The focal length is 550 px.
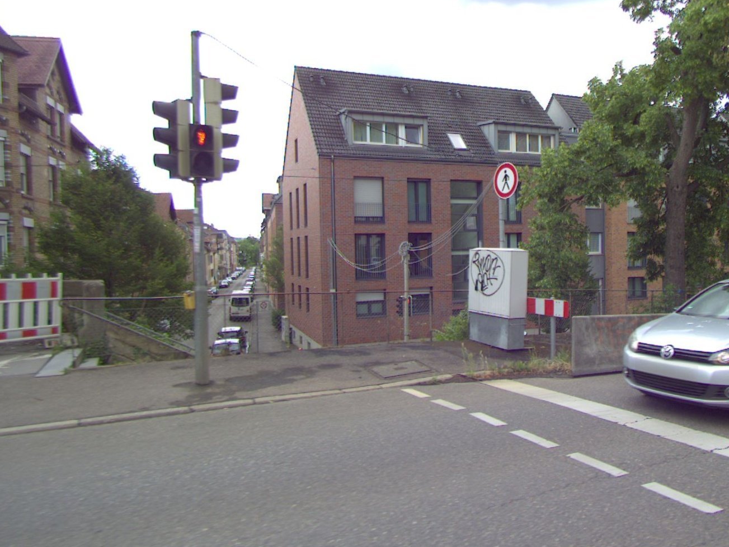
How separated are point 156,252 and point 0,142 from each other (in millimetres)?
14983

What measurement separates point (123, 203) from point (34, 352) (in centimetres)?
594

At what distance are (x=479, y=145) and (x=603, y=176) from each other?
17522mm

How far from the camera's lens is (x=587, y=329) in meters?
7.97

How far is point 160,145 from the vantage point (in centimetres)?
639

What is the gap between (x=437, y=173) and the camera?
2917 centimetres

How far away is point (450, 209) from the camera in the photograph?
3210 cm

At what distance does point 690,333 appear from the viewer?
576 centimetres

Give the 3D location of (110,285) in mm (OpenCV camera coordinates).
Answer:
(-5752, 264, 13279)

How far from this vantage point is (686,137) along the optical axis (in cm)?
1357

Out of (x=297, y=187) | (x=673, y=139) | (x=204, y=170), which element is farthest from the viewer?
(x=297, y=187)

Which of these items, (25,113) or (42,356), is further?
(25,113)

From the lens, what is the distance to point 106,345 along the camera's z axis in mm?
9253

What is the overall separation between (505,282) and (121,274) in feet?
30.3

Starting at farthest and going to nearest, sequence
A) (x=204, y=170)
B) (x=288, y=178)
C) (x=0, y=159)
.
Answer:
1. (x=288, y=178)
2. (x=0, y=159)
3. (x=204, y=170)

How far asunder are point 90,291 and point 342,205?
20.7 meters

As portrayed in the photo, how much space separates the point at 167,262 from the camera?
43.1 ft

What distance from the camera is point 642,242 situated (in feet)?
56.8

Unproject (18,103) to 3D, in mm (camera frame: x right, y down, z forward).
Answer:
(-14403, -6875, 24597)

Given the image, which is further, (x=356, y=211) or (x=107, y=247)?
(x=356, y=211)

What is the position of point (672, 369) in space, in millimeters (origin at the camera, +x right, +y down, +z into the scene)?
(3452, 1036, 5895)

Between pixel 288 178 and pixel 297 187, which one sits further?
pixel 288 178

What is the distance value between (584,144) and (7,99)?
22.7 meters
